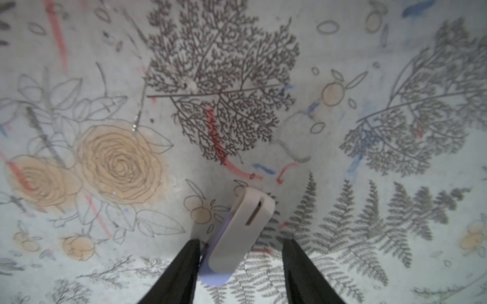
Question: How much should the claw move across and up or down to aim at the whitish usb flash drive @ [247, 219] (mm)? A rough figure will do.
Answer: 2 mm right / 25 mm up.

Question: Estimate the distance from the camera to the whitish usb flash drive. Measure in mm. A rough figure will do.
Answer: 81 mm.

